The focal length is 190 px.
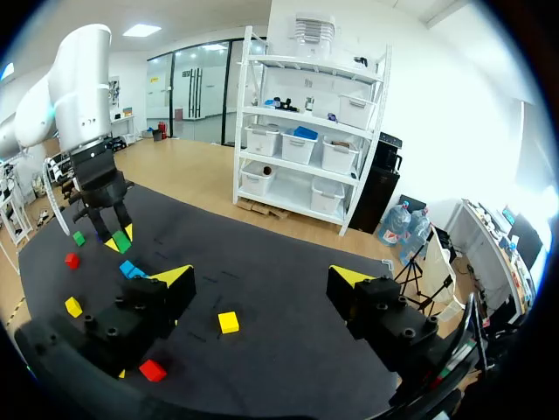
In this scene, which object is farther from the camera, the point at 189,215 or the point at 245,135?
the point at 245,135

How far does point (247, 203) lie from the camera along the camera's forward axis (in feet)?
6.227

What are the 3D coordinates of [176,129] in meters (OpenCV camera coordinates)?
(-2.119, -1.749, 3.724)

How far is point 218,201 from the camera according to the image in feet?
6.363

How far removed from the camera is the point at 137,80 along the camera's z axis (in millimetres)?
2840

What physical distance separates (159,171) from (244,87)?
72.79 inches

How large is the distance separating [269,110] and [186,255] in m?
1.330

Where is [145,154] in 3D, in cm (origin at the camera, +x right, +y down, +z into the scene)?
(-235.9, -95.1, 293.2)

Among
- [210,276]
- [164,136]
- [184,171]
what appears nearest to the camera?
[210,276]

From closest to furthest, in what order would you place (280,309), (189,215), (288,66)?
(280,309) → (189,215) → (288,66)

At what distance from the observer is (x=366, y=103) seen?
1.036 metres

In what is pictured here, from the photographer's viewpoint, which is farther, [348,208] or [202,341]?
[348,208]

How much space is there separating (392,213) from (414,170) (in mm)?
676

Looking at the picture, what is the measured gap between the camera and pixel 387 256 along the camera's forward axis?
4.788 ft

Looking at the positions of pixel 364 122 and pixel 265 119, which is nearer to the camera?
pixel 364 122

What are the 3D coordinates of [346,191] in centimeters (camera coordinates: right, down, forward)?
(78.4, -12.1, 170.8)

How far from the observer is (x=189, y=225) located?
0.496 meters

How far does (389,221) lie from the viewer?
5.103 ft

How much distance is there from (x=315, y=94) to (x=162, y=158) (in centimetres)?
263.1

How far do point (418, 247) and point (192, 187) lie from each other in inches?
99.41

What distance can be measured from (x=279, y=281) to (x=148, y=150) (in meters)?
3.845

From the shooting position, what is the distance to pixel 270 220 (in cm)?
177.0

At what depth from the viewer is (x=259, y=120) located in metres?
1.865
